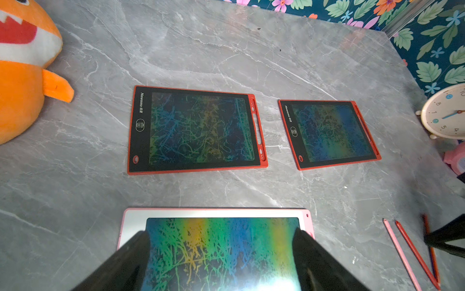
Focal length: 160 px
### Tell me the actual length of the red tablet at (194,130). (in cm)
It's about 22.4 centimetres long.

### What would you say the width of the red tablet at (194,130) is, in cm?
I'd estimate 14.1 centimetres.

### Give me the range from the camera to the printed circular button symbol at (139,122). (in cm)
It's about 25.7 centimetres away.

